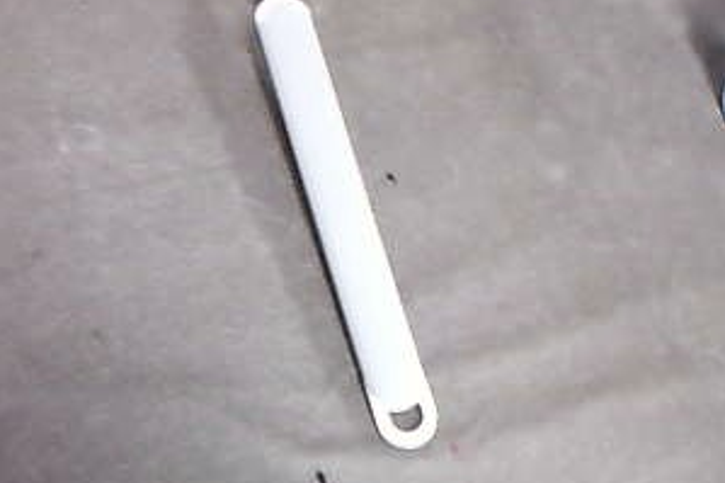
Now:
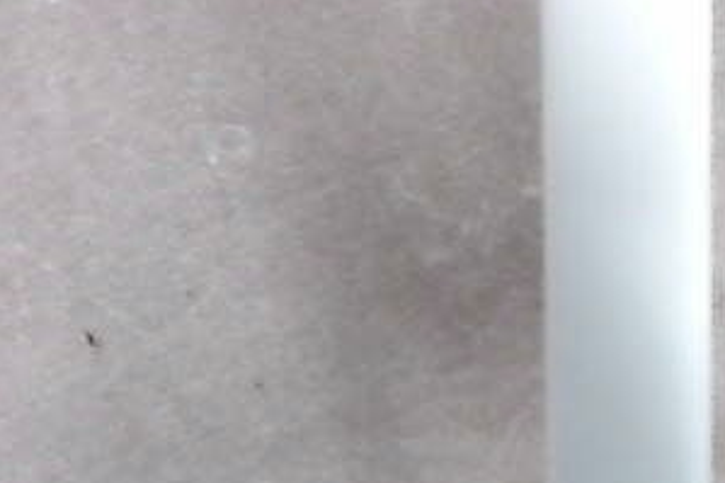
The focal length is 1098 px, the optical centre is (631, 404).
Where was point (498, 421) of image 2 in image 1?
[322, 381]
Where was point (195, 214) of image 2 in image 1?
[44, 191]
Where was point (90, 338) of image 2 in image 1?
out of view
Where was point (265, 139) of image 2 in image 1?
[114, 140]
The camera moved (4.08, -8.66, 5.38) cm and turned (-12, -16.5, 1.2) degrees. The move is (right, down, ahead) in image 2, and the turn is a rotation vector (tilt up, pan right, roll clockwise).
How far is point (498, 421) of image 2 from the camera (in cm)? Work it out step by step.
Match in image 1: (322, 381)
Lens distortion: small
Without the rotation = (322, 381) rotated by (12, 16.5, -1.2) degrees = (641, 153)
Shift in y = 153 - 421 = -268 px
Pixels from centre = 153 - 404 = -251 px
Depth = (focal length * move down - pixels from centre * move ahead) / shift = (1098 * (-8.66) - (-251) * 5.38) / (-268) = (-9508.68 - (-1350.38)) / (-268) = -8158.3 / (-268) = 30.4 cm
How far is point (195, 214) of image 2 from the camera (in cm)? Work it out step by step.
Match in image 1: (44, 191)
Lens distortion: small
Without the rotation = (44, 191) rotated by (12, 16.5, -1.2) degrees = (377, -17)
Shift in y = -17 - 214 = -231 px
Pixels from centre = -17 - 404 = -421 px
Depth = (focal length * move down - pixels from centre * move ahead) / shift = (1098 * (-8.66) - (-421) * 5.38) / (-231) = (-9508.68 - (-2264.98)) / (-231) = -7243.7 / (-231) = 31.4 cm
